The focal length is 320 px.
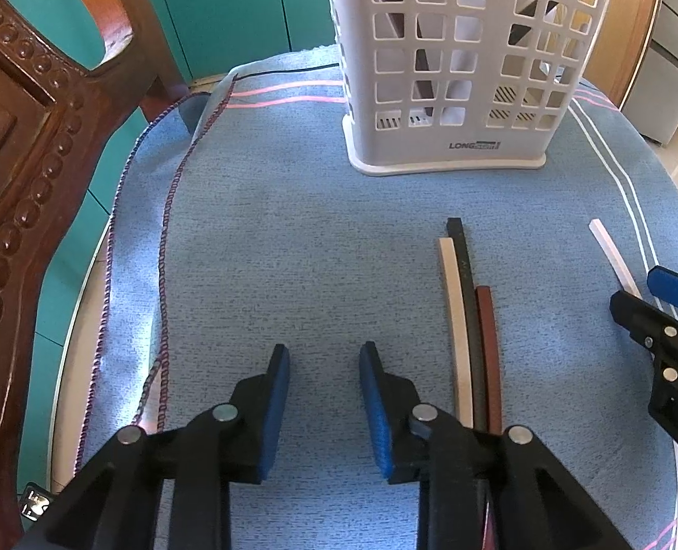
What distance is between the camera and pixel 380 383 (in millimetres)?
94

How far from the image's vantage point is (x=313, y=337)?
0.421 ft

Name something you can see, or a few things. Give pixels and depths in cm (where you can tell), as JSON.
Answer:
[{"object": "blue cloth", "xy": [285, 252], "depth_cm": 14.7}, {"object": "separate white stick", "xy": [615, 257]}, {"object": "white slotted utensil basket", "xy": [461, 59], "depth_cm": 11.2}]

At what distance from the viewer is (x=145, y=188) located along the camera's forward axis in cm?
17.3

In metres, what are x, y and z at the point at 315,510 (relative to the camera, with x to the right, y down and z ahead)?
(-0.007, 0.087, 0.094)

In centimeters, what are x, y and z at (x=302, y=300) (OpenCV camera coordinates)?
(-1.5, 1.1, 13.6)

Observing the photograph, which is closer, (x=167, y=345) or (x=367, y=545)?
(x=367, y=545)

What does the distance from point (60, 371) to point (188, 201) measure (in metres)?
0.71

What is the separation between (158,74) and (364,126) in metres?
0.15

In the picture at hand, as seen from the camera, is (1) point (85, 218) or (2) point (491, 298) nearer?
(2) point (491, 298)

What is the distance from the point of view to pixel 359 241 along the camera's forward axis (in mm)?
151

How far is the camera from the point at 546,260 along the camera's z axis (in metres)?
0.14

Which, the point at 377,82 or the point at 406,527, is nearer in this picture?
the point at 406,527

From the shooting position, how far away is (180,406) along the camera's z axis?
10.9 cm

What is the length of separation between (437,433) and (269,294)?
3.63 inches

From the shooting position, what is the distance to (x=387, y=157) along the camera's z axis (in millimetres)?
167

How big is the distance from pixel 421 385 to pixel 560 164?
176 mm

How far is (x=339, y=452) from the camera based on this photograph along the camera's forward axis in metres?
0.11
